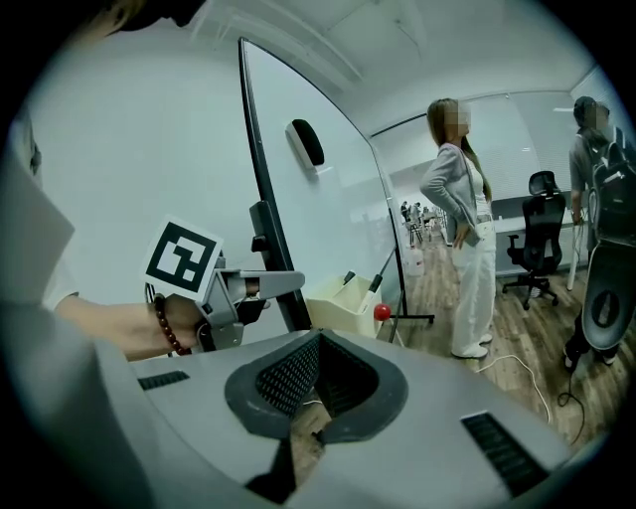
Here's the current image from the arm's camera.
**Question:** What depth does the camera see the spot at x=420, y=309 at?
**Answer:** Approximately 148.3 centimetres

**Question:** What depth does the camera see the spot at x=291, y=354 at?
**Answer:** Approximately 7.5 centimetres

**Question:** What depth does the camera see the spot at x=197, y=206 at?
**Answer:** Approximately 60.2 centimetres

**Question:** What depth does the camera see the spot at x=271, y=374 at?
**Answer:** Approximately 6.1 centimetres

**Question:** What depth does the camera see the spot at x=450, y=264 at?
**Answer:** Approximately 216.4 centimetres

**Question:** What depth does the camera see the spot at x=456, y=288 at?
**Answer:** Approximately 153.4 centimetres

